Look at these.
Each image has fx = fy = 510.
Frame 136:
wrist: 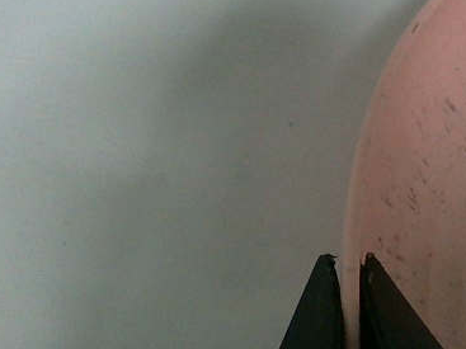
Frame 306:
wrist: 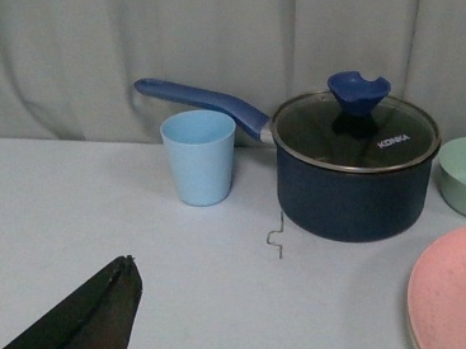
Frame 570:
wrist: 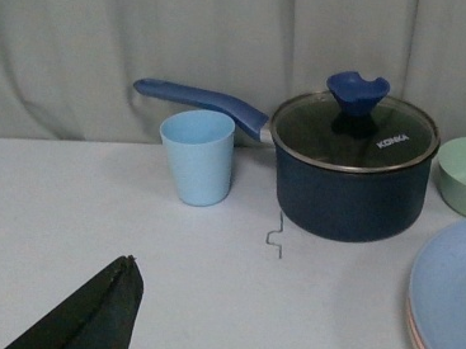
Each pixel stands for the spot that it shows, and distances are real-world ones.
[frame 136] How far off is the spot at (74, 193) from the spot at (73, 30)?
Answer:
2.4 in.
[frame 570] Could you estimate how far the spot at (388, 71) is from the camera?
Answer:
21.8 in.
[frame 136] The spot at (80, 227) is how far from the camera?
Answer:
6.1 in.
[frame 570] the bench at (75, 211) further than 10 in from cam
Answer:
Yes.
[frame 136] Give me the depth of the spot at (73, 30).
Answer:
7.1 in.
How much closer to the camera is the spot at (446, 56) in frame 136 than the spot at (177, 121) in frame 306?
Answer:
16.5 in.
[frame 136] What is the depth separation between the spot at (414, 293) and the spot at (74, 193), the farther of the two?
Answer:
1.7 in.
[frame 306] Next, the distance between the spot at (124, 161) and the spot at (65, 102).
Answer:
4.1 in.
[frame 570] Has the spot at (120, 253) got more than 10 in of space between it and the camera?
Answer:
Yes.
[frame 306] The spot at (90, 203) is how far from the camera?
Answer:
22.4 in.
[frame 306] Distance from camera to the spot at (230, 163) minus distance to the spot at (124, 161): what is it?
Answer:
-3.6 in.
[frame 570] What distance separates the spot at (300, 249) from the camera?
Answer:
19.4 in.
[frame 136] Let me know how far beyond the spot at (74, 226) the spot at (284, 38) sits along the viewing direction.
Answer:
1.2 in.
